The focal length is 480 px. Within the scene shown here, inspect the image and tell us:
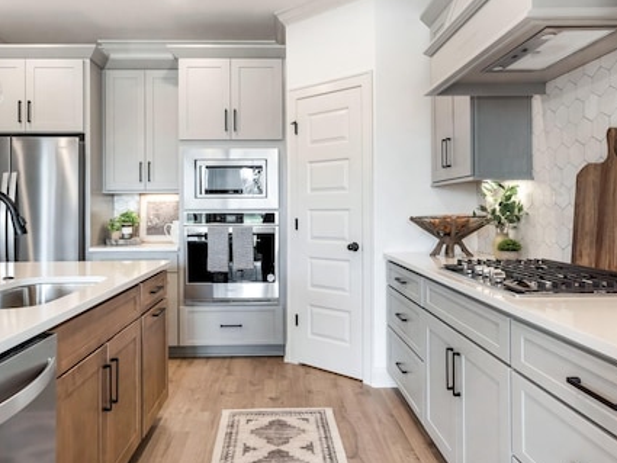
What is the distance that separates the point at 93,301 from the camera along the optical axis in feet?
4.98

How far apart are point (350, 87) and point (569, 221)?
163 cm

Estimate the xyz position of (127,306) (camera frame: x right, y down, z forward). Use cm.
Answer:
(-76, 32, 195)

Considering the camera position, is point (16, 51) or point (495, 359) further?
point (16, 51)

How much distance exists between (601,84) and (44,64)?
386cm

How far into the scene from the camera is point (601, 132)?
85.3 inches

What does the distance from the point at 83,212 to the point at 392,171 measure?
2.47 m

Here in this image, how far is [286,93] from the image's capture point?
3673 millimetres

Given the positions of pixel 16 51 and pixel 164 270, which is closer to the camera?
pixel 164 270

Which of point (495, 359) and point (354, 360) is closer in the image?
point (495, 359)

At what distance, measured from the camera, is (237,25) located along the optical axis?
386cm

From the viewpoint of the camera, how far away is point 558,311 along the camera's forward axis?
1344mm

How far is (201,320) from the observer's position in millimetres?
3854

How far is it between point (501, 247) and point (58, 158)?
10.7ft

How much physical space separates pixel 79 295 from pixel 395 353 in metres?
2.04

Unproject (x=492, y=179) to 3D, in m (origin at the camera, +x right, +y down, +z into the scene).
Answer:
(1.02, -0.29, 2.77)

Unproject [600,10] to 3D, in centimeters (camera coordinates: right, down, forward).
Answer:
(93, -71, 161)

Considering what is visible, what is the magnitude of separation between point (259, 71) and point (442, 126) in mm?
1620

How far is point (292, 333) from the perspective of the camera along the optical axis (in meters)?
3.69

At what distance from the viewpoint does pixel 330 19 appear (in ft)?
11.2

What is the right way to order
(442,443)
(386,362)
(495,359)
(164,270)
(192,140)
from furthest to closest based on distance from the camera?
(192,140) > (386,362) > (164,270) > (442,443) > (495,359)

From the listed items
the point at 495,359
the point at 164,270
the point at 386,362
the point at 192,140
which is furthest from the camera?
the point at 192,140

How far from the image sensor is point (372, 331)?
328 cm
